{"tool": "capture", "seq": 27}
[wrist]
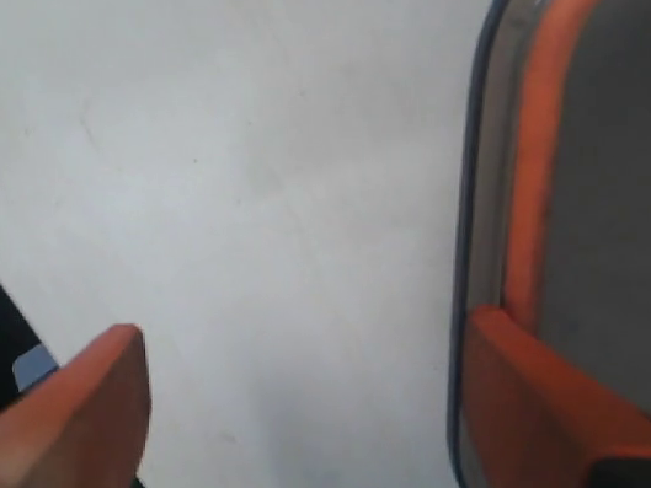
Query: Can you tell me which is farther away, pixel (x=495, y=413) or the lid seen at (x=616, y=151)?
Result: The lid seen at (x=616, y=151).
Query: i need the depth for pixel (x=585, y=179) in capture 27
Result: 141 mm.
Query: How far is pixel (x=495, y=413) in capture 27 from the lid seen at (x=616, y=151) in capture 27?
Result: 69 mm.
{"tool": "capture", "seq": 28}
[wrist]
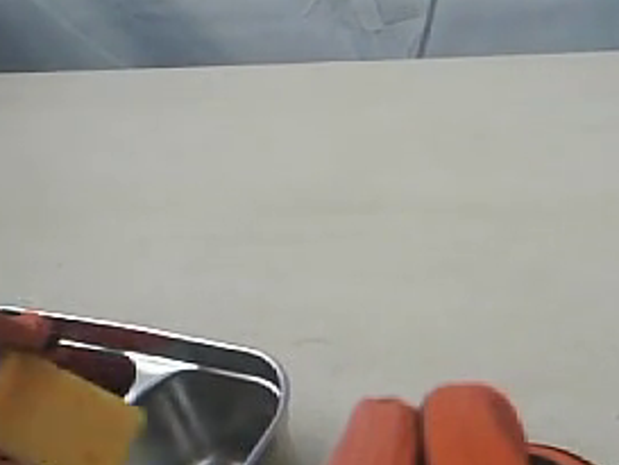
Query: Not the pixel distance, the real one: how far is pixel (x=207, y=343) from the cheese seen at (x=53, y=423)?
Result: 77 mm.
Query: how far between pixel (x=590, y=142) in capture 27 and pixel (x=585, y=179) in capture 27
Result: 9 mm.
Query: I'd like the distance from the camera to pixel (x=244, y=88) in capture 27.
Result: 155 mm.
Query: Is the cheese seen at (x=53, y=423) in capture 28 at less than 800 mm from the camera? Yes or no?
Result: Yes.
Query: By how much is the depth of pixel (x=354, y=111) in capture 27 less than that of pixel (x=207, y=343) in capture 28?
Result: 334 mm.
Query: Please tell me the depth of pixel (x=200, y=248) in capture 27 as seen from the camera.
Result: 179 mm.
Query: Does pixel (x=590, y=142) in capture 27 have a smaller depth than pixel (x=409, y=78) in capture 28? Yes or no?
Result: Yes.
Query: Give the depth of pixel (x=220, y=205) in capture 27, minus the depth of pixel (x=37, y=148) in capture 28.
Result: -682 mm.
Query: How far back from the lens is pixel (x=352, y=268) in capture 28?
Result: 609 mm.
